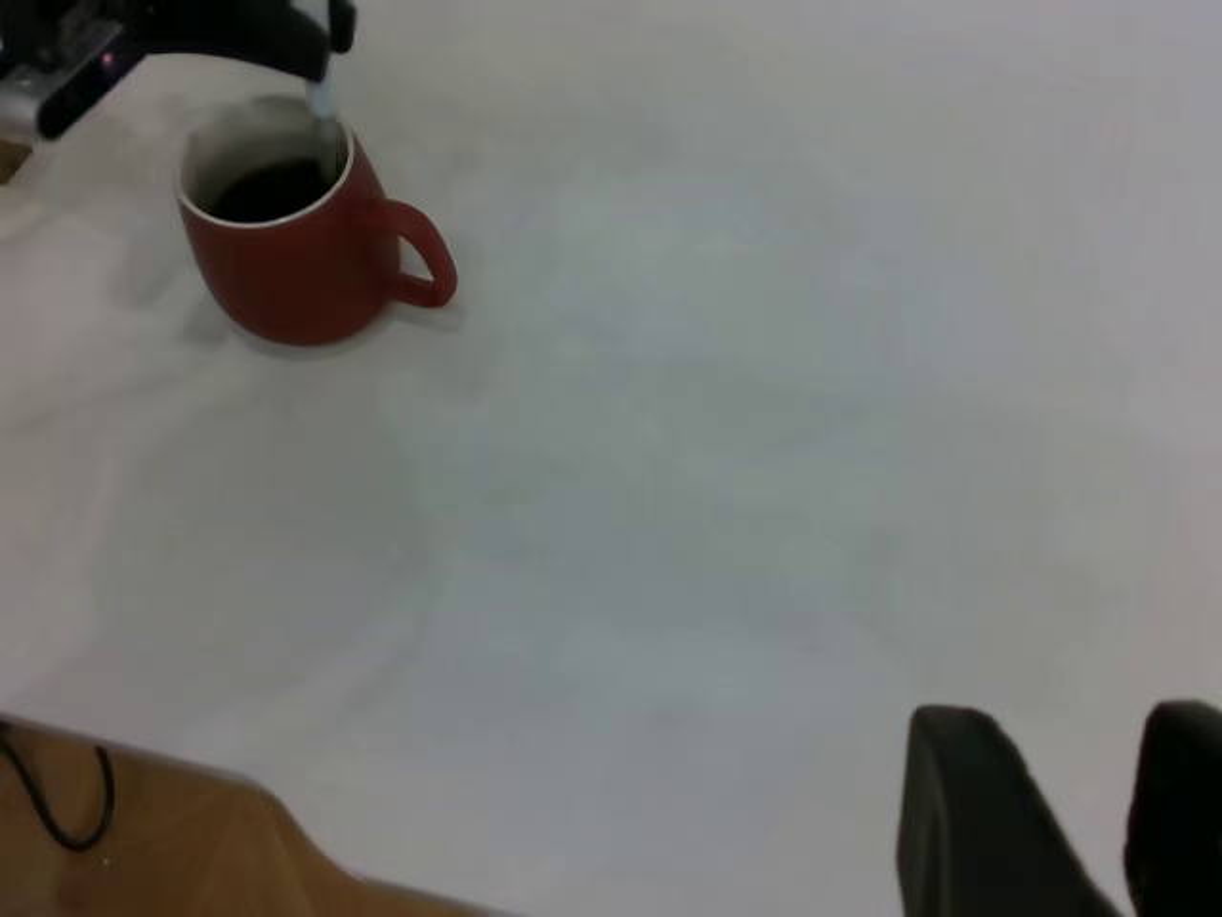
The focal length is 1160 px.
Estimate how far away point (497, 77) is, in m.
0.667
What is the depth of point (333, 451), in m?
0.543
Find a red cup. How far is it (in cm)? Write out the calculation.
Pixel: (302, 277)
Edges: (196, 253), (382, 191)
Apparent span = √((382 − 196)² + (253 − 191)²) = 196 px
Physical span ≈ 8.7 cm
Depth = focal length × physical span / apparent span = 1160 × 8.7 / 196 = 51.5 cm
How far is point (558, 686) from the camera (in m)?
0.485
